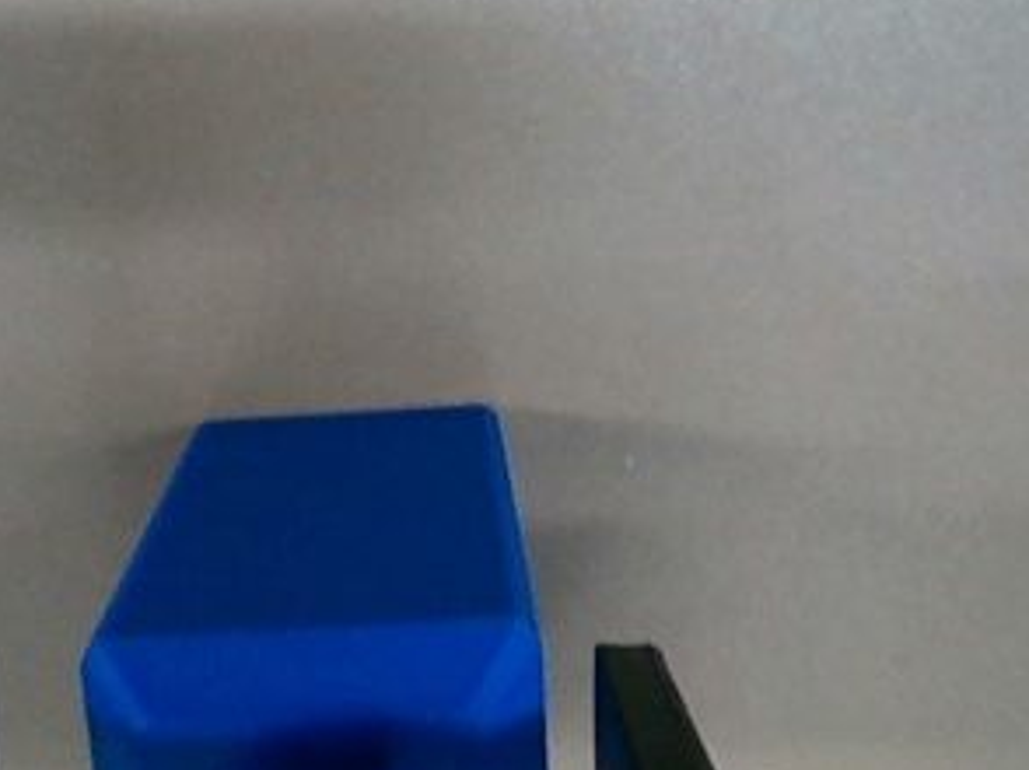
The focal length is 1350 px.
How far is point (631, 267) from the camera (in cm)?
19.5
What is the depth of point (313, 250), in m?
0.196
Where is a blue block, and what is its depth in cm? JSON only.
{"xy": [313, 670], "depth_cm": 13.4}
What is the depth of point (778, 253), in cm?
19.4
